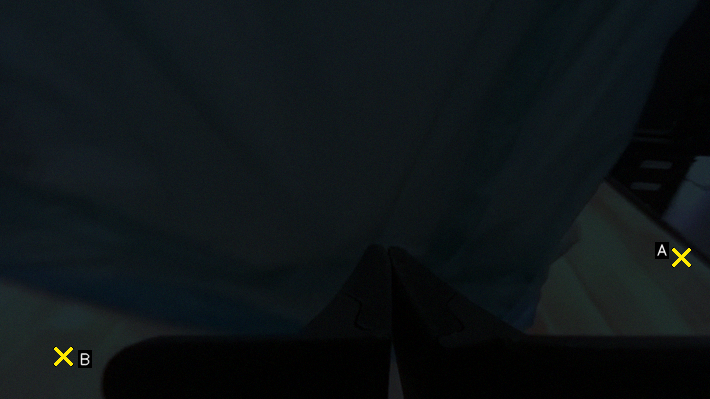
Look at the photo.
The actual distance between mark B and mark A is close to 548 mm.
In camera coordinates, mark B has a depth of 224 mm.
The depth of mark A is 374 mm.
